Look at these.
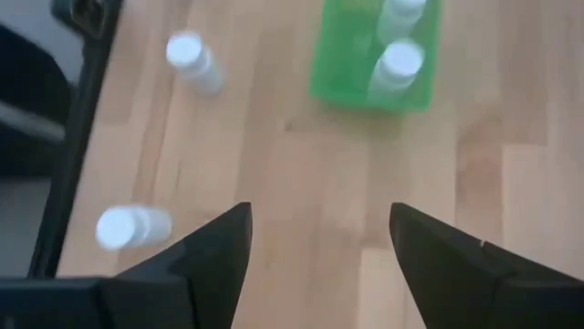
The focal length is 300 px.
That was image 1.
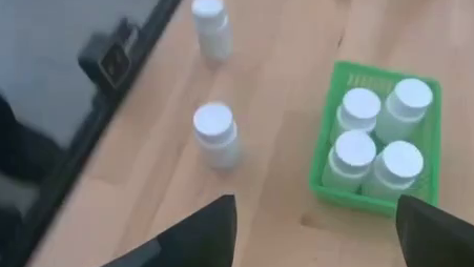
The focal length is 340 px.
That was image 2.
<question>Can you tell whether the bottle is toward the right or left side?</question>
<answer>Right</answer>
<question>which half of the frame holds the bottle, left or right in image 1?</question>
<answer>Left</answer>
